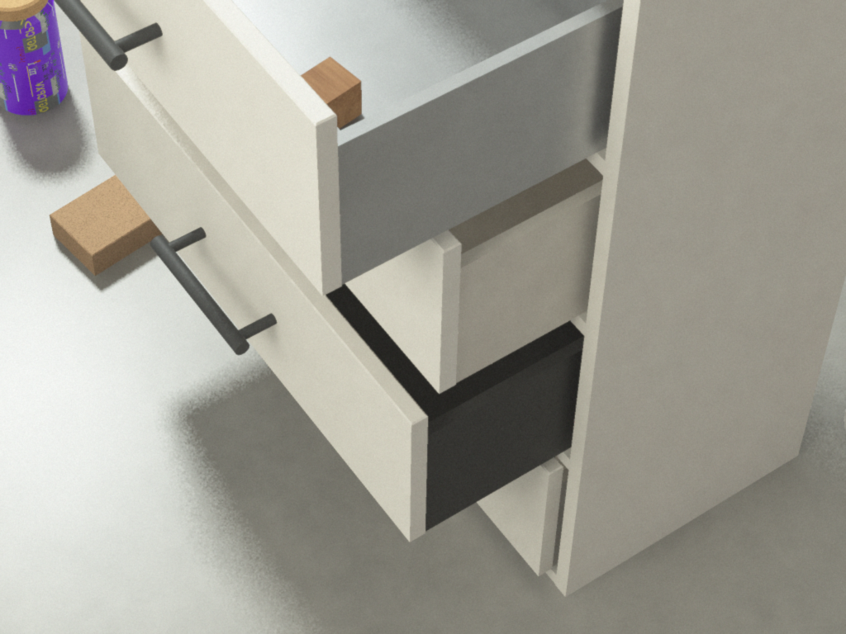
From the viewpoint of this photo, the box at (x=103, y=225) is 1.70 m away.
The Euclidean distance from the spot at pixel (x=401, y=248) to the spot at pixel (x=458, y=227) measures 0.21 m.
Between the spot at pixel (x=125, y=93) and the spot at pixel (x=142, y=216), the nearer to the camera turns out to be the spot at pixel (x=125, y=93).
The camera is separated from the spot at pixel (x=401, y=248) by 1.13 m.
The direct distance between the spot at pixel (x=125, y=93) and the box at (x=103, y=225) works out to 0.27 m.
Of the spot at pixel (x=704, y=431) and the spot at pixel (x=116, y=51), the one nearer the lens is the spot at pixel (x=116, y=51).
